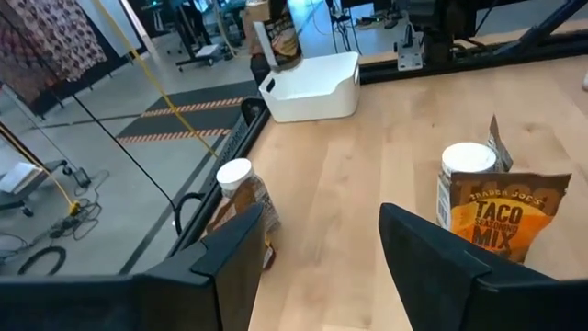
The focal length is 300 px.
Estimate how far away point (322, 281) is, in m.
0.334
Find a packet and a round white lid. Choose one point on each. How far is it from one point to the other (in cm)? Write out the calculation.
Packet: pixel (503, 201), depth ≈ 25.0 cm
Round white lid: pixel (235, 170), depth ≈ 35.9 cm
Gap across the image ≈ 24.9 cm
Depth gap = 35.9 − 25.0 = 10.9 cm
Distance = √(gap across the image² + depth gap²) = √(24.9² + 10.9²) = 27.2 cm
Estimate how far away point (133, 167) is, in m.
2.515
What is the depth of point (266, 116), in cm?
66.6
